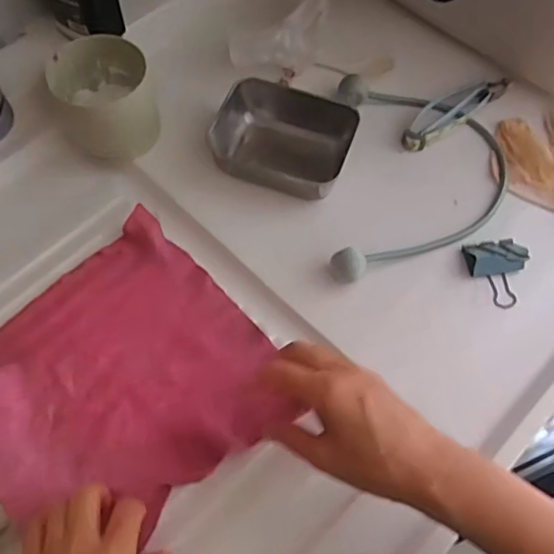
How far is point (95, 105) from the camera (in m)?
0.530
